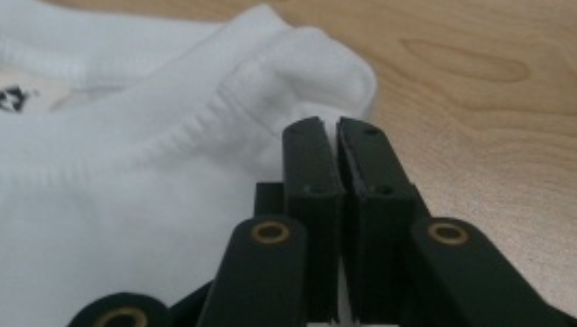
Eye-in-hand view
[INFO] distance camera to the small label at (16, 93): 11.8 cm
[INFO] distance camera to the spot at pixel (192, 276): 9.6 cm
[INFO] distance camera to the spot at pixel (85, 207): 10.2 cm
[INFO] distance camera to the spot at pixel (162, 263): 9.7 cm
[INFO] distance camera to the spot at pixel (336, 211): 8.0 cm
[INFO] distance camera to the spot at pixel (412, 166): 12.5 cm
